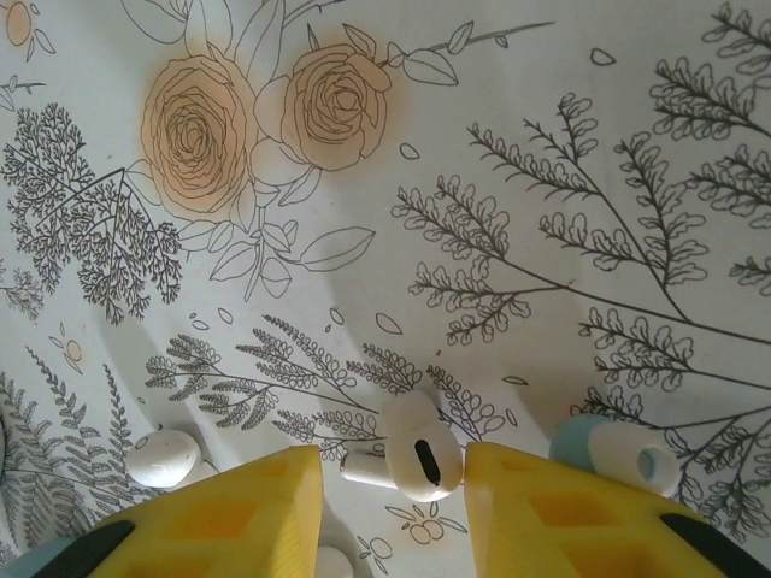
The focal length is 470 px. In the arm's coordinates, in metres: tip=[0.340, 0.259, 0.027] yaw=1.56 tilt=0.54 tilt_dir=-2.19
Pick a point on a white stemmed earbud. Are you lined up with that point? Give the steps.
White stemmed earbud: pixel (164, 460)
Going straight down, the gripper lands at: (395, 467)
Gap right in the image ≈ -0.071 m
Gap up in the image ≈ -0.015 m
Image right, in the arm's axes = (cos(yaw), sin(yaw)) = (cos(1.56), sin(1.56)) = (0.011, 1.000)
Image up, in the arm's axes = (-sin(yaw), cos(yaw)) = (-1.000, 0.011)
Move = gap right * image right + gap up * image up = -0.071 * (0.011, 1.000) + (-0.015) * (-1.000, 0.011) = (0.014, -0.071) m
Goal = tip + move = (0.340, 0.259) + (0.014, -0.071) = (0.354, 0.188) m
Distance to move = sqrt(0.014^2 + (-0.071)^2) = 0.072 m
Lined up (within 0.02 m)? 0.072 >= 0.02, so no
